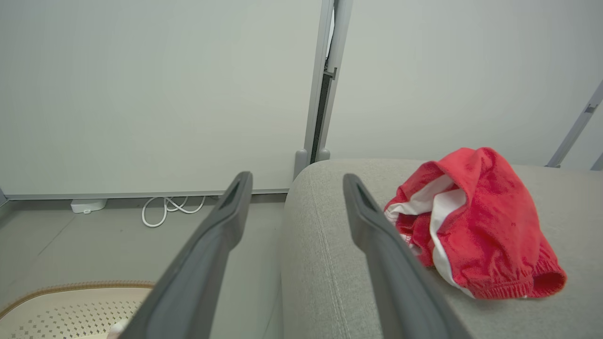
The surface at (x=456, y=25) is it farther from camera than the surface at (x=410, y=272)?
Answer: yes
Please tell me whether the surface at (x=452, y=268) or the surface at (x=63, y=196) is farther from the camera.
Answer: the surface at (x=63, y=196)
Give the depth of the surface at (x=160, y=34) relative to the camera.
Answer: 52.7 cm
Work out how far the surface at (x=452, y=268) is from the surface at (x=160, y=34).
Answer: 69.9 cm
Let me know the depth of the surface at (x=119, y=108).
Answer: 59.1 cm
Based on this photo, what's the distance between the surface at (x=457, y=61) and the surface at (x=410, y=272)?
Answer: 83.2 cm
